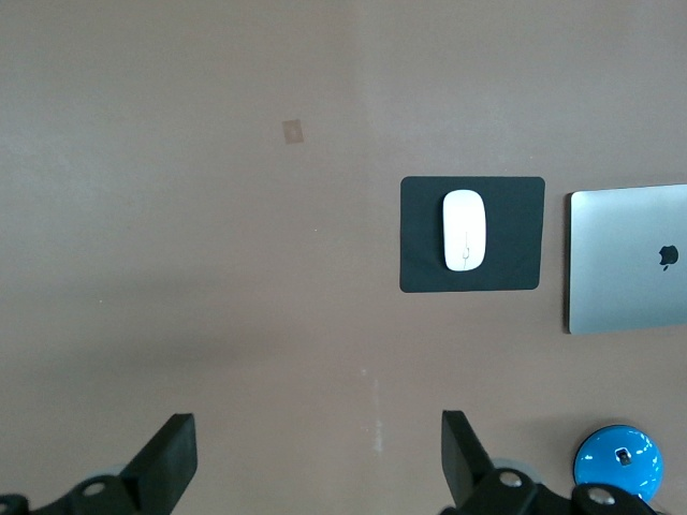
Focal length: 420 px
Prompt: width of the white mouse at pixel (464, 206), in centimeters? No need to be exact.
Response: The white mouse at pixel (464, 206) has a width of 6 cm.

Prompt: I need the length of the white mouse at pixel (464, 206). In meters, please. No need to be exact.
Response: Taking its longest dimension, the white mouse at pixel (464, 206) measures about 0.11 m.

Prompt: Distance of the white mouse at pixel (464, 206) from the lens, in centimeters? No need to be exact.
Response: The estimated depth of the white mouse at pixel (464, 206) from the camera is 57 cm.

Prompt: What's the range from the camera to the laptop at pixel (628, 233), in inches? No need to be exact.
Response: Relative to the camera, the laptop at pixel (628, 233) sits at a depth of 24 in.

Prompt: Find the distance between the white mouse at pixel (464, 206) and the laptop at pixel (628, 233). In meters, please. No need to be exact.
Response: The distance from the white mouse at pixel (464, 206) to the laptop at pixel (628, 233) is 0.25 m.

